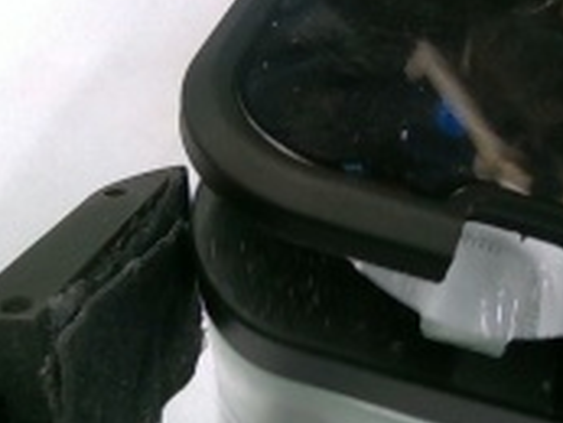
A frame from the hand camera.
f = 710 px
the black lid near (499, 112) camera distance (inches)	2.9
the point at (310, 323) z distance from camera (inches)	3.3
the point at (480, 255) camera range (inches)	3.0
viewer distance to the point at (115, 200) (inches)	3.6
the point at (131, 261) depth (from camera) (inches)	3.2
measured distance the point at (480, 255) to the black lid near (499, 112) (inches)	0.6
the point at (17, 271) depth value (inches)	3.0
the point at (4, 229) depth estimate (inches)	7.1
